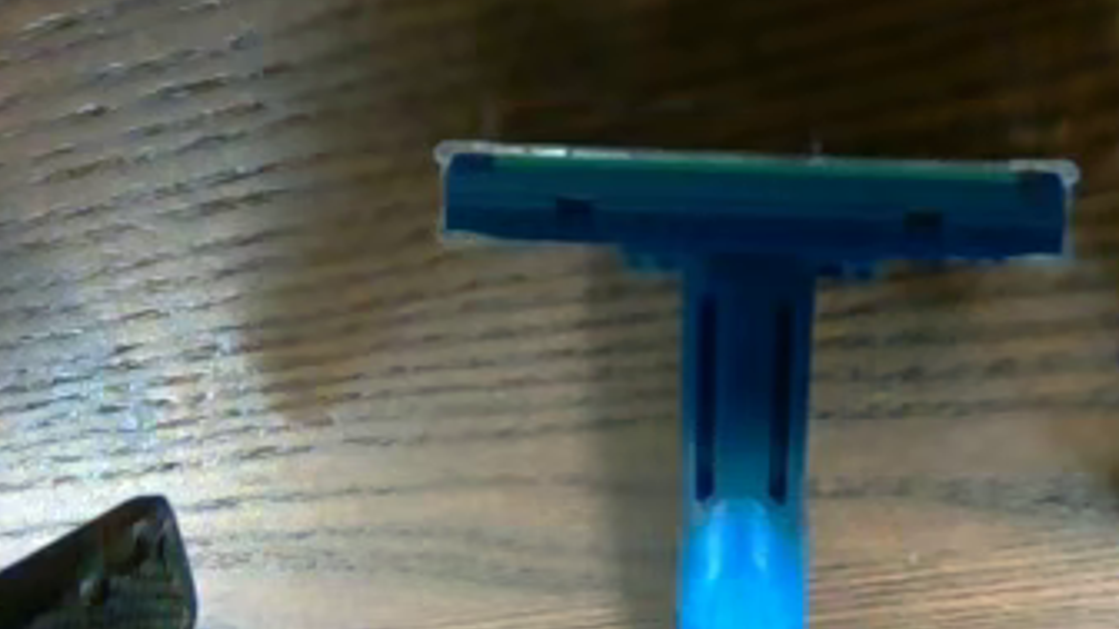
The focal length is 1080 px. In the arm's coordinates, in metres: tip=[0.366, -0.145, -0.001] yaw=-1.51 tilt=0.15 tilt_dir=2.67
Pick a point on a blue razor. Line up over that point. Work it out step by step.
Blue razor: at (760, 227)
Spot straight below the gripper: (677, 558)
Gap right in the image ≈ 0.006 m
Gap up in the image ≈ 0.038 m
Image right, in the arm's axes = (cos(yaw), sin(yaw)) = (cos(-1.51), sin(-1.51)) = (0.061, -0.998)
Image up, in the arm's axes = (-sin(yaw), cos(yaw)) = (0.998, 0.061)
Move = gap right * image right + gap up * image up = 0.006 * (0.061, -0.998) + 0.038 * (0.998, 0.061) = (0.038, -0.004) m
New position = tip + move = (0.366, -0.145) + (0.038, -0.004) = (0.404, -0.149) m
Distance to move = sqrt(0.038^2 + (-0.004)^2) = 0.038 m
Lined up before moving (within 0.02 m)? 0.038 >= 0.02, so no
